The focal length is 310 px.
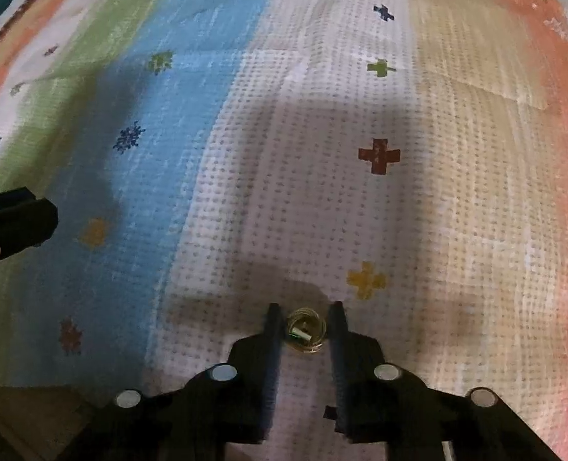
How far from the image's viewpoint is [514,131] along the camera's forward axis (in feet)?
0.443

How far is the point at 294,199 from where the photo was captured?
138 millimetres

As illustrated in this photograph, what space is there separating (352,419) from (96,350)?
130 millimetres

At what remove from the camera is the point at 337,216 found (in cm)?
13.3

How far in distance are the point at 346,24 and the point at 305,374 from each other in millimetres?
198

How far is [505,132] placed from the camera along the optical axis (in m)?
0.135

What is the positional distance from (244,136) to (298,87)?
4.1cm

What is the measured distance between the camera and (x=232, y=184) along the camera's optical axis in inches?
5.66

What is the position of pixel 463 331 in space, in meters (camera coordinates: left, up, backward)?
(-0.074, -0.042, -0.111)

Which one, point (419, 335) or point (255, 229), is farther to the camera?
point (255, 229)

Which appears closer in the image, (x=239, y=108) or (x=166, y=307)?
(x=166, y=307)

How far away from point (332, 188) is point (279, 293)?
0.051 meters

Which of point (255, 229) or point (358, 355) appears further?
point (255, 229)

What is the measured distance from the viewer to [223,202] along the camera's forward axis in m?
0.142

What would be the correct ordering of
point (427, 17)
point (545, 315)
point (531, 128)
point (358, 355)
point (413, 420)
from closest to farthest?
point (413, 420) → point (358, 355) → point (545, 315) → point (531, 128) → point (427, 17)

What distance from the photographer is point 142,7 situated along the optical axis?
0.215 meters

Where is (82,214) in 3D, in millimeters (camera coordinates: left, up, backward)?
(116, 10, -154)

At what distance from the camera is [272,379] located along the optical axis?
8.2 centimetres

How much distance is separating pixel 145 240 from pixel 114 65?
15.3cm

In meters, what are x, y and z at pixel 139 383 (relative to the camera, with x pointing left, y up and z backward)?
(0.069, -0.070, -0.122)

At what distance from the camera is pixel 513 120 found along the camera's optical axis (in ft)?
0.451

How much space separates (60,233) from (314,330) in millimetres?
154

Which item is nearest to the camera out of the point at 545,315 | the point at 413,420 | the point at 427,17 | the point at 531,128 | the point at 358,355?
the point at 413,420
